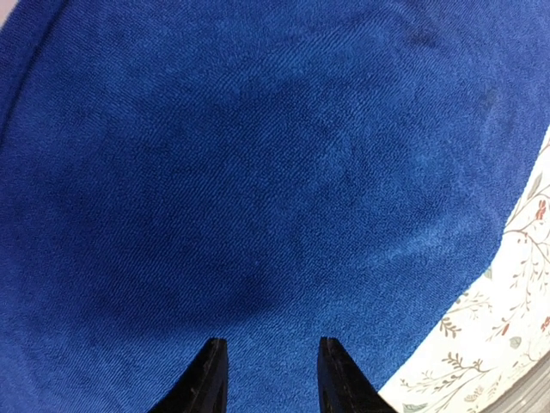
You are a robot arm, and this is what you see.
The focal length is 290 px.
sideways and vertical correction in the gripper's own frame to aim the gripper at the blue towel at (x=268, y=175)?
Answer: 2 mm left / 50 mm up
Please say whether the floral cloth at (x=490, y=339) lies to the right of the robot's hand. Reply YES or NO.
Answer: YES
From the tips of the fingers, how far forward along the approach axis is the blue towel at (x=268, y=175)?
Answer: 38 mm
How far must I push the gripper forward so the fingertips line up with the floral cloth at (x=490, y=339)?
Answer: 35 mm
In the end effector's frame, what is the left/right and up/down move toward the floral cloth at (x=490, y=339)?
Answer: 155 mm right / 67 mm down
